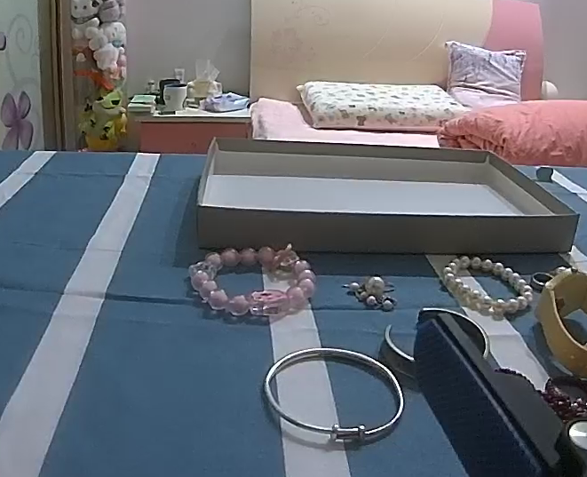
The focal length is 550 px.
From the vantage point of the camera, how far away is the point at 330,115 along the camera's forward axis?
202.2cm

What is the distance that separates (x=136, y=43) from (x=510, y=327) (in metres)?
2.308

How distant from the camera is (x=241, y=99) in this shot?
229.0 cm

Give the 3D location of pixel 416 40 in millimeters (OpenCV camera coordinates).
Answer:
(591, -887, 2366)

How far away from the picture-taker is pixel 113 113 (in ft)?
7.041

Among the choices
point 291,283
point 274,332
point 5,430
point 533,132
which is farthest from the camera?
point 533,132

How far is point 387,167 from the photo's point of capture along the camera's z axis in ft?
1.987

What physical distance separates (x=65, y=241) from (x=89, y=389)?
0.186 metres

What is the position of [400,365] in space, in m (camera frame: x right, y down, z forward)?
(0.061, 0.071, 0.297)

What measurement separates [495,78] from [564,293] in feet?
7.516

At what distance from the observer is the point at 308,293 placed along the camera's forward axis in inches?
14.12

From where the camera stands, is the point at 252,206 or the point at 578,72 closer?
the point at 252,206

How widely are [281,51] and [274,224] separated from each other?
2.071m

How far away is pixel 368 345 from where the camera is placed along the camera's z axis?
313 millimetres

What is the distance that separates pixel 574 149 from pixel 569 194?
921 mm

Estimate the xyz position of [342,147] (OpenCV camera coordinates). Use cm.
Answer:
(5.6, -10.1, 60.4)

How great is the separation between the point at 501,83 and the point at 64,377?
249.4 centimetres

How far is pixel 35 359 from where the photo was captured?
0.879 feet

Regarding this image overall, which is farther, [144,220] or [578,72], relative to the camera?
[578,72]

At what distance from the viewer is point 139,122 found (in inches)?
82.36

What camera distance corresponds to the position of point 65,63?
7.341 feet

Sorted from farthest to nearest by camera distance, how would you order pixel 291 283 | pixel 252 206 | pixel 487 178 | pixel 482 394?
pixel 487 178 > pixel 252 206 > pixel 291 283 > pixel 482 394

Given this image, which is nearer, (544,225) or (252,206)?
(544,225)
